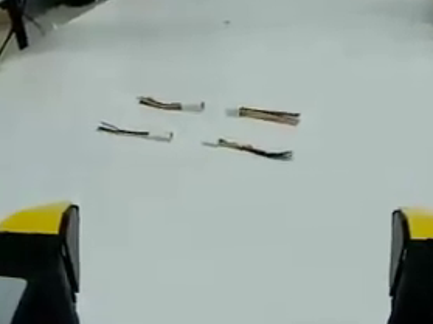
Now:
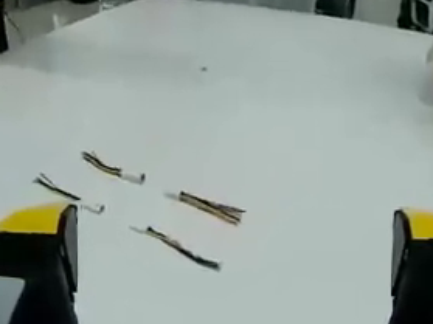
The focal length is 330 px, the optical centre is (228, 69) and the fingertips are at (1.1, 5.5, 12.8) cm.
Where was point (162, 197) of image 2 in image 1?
[224, 116]
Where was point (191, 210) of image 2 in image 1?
[255, 121]
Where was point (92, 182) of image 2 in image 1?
[154, 118]
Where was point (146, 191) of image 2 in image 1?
[208, 115]
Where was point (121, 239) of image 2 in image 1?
[194, 155]
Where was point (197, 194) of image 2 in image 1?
[258, 108]
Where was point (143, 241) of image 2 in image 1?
[214, 152]
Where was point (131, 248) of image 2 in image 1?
[203, 161]
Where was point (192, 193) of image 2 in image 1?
[253, 107]
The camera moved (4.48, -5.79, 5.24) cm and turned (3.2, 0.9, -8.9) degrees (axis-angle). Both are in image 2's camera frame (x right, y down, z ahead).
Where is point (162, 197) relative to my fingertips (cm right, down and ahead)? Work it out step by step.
Same point in image 1: (224, 116)
Lens distortion: too large to triangulate
Depth by eye ≈ 31.3 cm
Right of the camera ≈ -6.7 cm
Down from the camera ≈ 13.1 cm
Offset = (right, down, depth) − fingertips = (-6.7, 13.1, 31.3) − (1.1, 5.5, 12.8) = (-7.8, 7.6, 18.5) cm
Would closing now pinch that exact spot? no
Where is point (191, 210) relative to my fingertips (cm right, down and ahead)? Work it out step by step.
Same point in image 1: (255, 121)
Lens distortion: too large to triangulate
Depth by eye ≈ 30.1 cm
Right of the camera ≈ -3.6 cm
Down from the camera ≈ 13.8 cm
Offset = (right, down, depth) − fingertips = (-3.6, 13.8, 30.1) − (1.1, 5.5, 12.8) = (-4.7, 8.3, 17.3) cm
Would closing now pinch that exact spot? no
